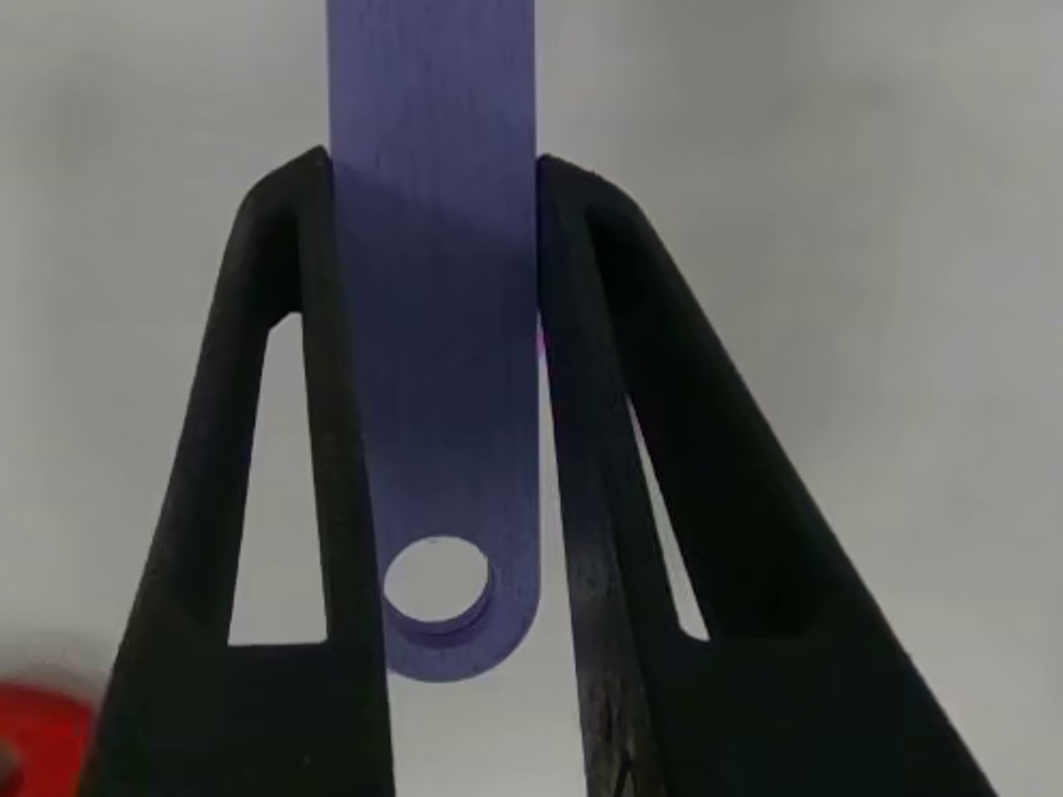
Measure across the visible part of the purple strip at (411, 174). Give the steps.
Physical size ≈ 1.7 cm
Endpoints: (334, 176), (534, 172)
Size in pixels = sqrt((534 - 334)^2 + (176 - 172)^2) = 200 px
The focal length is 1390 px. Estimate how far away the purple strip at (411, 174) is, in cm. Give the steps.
Distance from the camera = focal length * physical size / size in pixels = 1390 * 1.7 / 200 = 11.8 cm
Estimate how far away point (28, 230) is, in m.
0.179
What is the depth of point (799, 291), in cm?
18.3
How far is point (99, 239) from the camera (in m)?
0.180
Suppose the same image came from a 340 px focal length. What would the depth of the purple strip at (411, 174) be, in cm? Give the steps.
Distance from the camera = focal length * physical size / size in pixels = 340 * 1.7 / 200 = 2.9 cm
